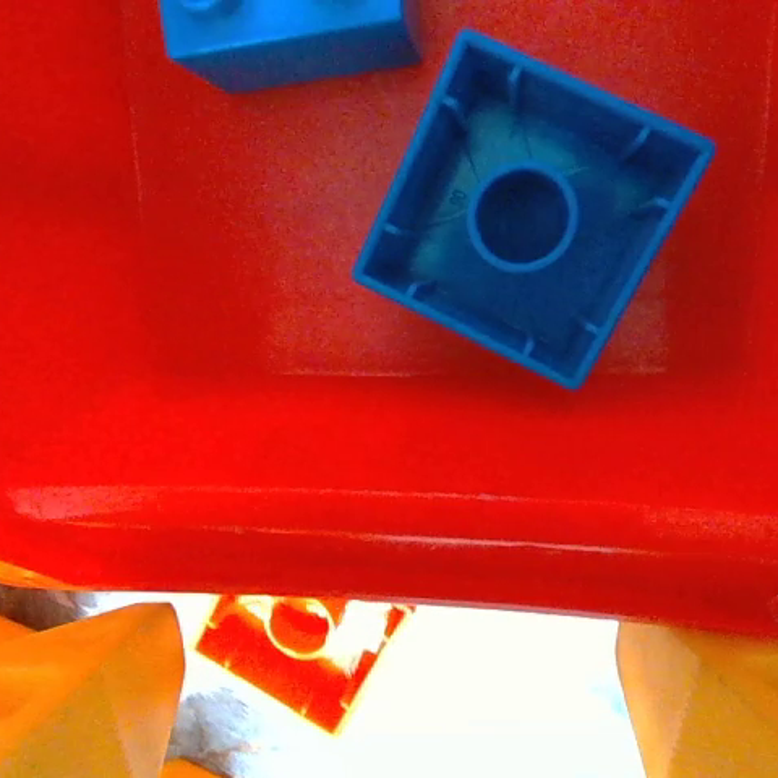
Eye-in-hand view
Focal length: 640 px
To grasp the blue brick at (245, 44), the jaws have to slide left.
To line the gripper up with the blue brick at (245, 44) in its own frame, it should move 0.8 in left and 3.1 in up.
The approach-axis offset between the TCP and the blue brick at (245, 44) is 1.1 in.
